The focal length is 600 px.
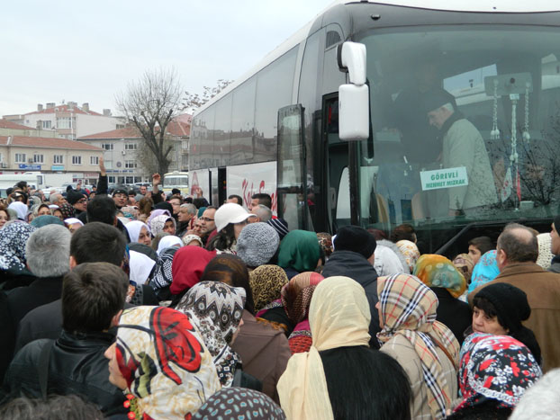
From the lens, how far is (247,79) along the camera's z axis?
1262cm

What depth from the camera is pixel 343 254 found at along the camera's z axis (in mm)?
4539

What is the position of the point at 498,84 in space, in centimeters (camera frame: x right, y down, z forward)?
(250, -143, 685)

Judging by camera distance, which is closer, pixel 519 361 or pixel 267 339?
pixel 519 361

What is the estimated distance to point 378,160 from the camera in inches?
260

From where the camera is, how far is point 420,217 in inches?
257

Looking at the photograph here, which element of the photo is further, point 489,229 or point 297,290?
point 489,229

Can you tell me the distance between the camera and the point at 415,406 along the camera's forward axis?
9.95 ft

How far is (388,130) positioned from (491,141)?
45.4 inches

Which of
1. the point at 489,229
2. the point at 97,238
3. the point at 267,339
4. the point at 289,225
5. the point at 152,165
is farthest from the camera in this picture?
the point at 152,165

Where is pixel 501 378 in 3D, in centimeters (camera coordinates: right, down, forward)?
(99, 75, 267)

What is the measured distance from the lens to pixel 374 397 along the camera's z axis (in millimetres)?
2676

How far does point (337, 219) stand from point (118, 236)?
3.78 metres

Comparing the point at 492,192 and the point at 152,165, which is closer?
the point at 492,192

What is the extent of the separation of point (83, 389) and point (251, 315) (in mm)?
1202

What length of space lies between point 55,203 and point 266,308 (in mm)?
9101

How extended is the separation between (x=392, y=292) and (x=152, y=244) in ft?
15.0

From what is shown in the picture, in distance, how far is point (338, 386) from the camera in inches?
106

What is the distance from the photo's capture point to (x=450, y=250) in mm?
6453

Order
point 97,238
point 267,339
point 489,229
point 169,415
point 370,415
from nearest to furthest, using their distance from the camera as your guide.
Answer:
point 169,415 → point 370,415 → point 267,339 → point 97,238 → point 489,229

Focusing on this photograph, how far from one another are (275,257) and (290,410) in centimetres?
284

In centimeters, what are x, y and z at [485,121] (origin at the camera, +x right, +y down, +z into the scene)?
(232, -99, 673)

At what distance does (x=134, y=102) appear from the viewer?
58500mm
